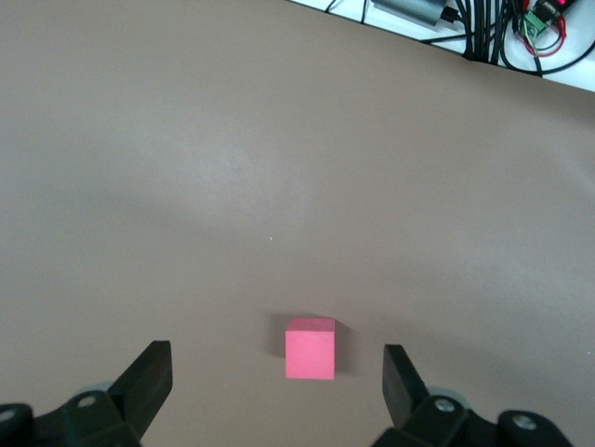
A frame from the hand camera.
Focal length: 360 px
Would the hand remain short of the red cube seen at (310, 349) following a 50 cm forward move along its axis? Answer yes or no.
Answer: No.
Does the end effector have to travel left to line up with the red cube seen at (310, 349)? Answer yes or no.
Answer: No.
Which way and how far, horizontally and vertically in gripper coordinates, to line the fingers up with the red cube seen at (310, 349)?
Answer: Right 2.2 cm, then down 11.0 cm.
